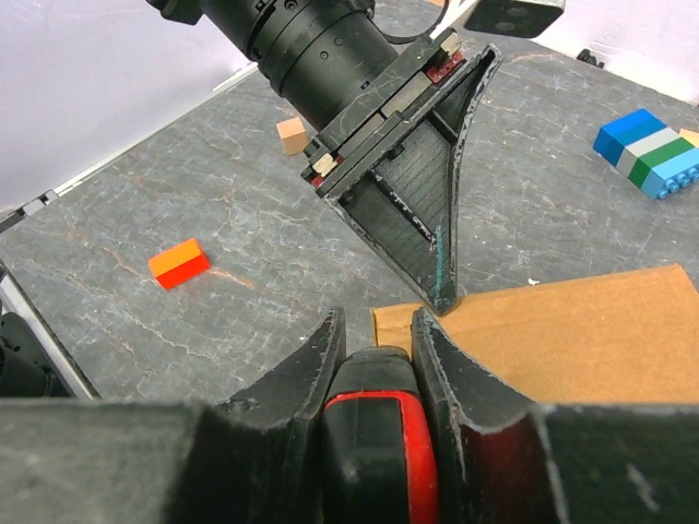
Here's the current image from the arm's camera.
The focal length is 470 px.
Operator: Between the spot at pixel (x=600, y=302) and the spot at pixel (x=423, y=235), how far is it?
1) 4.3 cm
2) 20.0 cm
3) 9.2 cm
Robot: 3
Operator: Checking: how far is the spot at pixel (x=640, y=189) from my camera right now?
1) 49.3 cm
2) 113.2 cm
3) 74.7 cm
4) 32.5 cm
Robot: 1
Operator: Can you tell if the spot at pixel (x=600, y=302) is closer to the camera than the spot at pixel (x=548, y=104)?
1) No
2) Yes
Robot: 2
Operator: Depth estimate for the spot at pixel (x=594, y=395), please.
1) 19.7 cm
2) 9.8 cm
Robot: 1
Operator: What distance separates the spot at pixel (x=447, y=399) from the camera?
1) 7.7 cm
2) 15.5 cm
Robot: 1
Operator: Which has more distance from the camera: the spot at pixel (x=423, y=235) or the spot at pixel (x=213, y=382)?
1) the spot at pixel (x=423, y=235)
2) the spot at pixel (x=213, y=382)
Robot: 2
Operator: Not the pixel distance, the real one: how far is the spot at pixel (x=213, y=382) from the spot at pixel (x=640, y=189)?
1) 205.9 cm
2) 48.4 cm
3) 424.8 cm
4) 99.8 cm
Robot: 2
